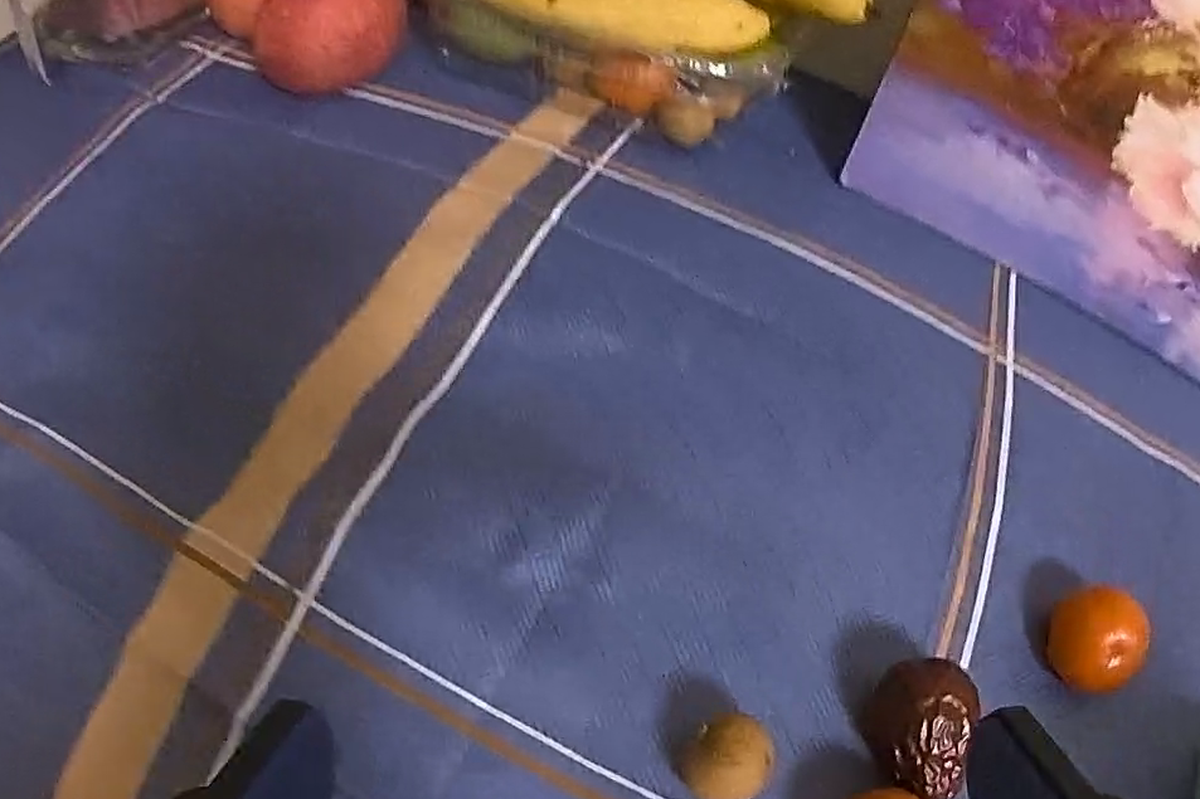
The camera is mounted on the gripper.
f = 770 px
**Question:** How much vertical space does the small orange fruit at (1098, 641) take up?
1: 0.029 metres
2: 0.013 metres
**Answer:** 1: 0.029 metres

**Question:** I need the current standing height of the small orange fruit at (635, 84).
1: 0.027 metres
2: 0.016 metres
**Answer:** 1: 0.027 metres

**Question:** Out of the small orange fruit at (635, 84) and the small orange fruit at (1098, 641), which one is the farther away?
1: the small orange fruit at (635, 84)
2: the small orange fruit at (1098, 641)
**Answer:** 1: the small orange fruit at (635, 84)

